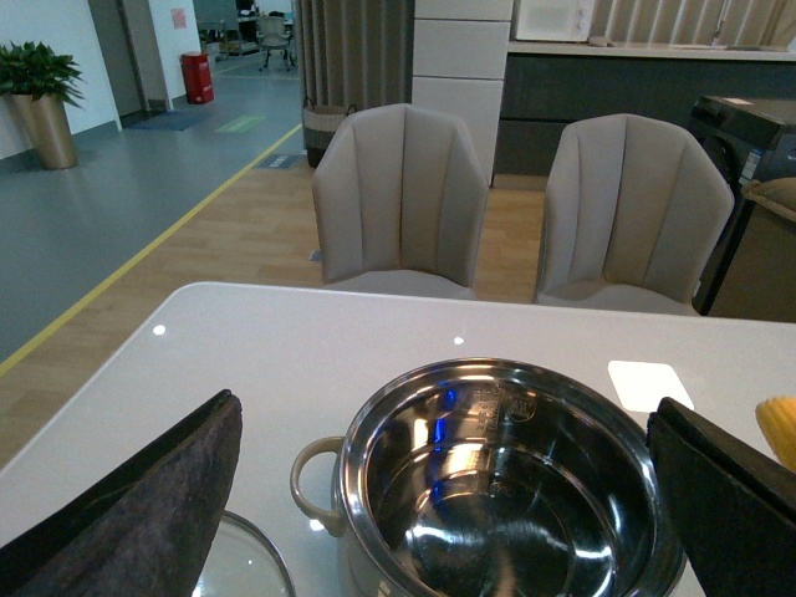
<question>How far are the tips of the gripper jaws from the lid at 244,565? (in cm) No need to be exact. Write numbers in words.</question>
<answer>Forty centimetres</answer>
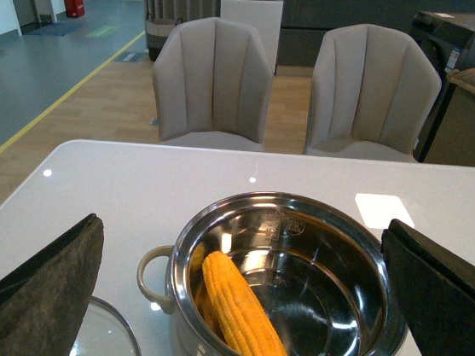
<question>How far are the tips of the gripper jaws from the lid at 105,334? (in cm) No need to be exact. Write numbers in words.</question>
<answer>Forty-one centimetres</answer>
